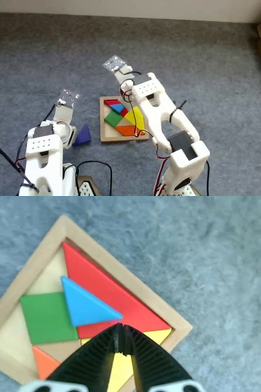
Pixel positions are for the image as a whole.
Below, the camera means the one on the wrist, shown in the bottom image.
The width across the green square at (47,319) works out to 3.0 cm.
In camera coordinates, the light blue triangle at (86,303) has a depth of 12.5 cm.
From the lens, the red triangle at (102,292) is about 12.9 cm away.
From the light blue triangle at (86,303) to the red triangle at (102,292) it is 1.4 cm.
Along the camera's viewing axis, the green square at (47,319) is 13.0 cm out.
